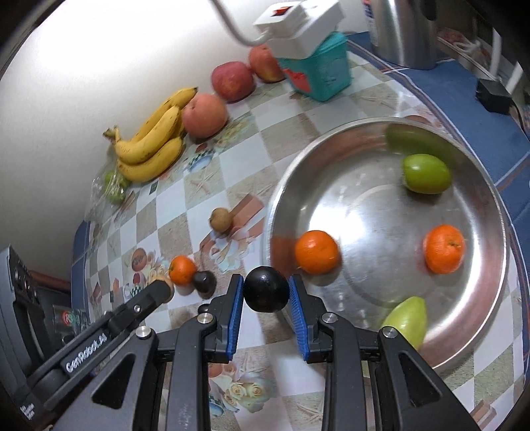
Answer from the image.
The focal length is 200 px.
[request] Is the x-value of the green fruit at (427, 175) larger than that of the brown fruit at (221, 219) in the image?
[reply] yes
[request] Suppose the brown fruit at (221, 219) gets packed so it sits right over the green fruit at (427, 175). In the photo, does the brown fruit at (221, 219) move right or left?
[reply] right
[request] If the green fruit at (427, 175) and the brown fruit at (221, 219) were lined up directly in front of the lens without changing how far each is from it, which would stay fully visible, the brown fruit at (221, 219) or the green fruit at (427, 175)?
[reply] the green fruit
